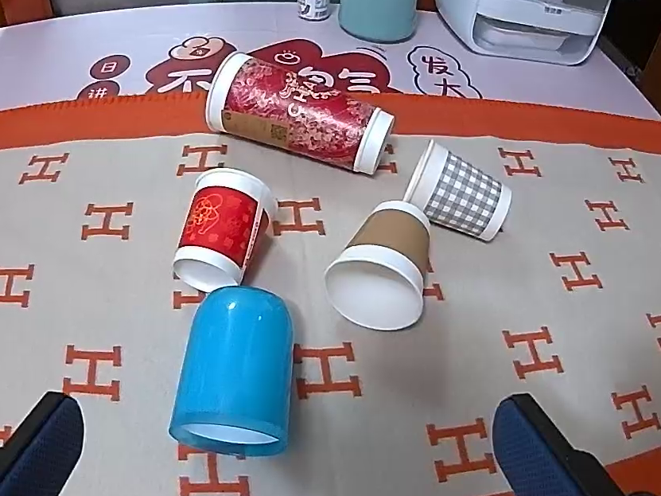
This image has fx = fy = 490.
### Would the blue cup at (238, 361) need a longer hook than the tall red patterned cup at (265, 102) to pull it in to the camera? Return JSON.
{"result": "no"}

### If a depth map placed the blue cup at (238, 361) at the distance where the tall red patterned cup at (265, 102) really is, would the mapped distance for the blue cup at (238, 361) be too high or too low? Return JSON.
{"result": "too high"}

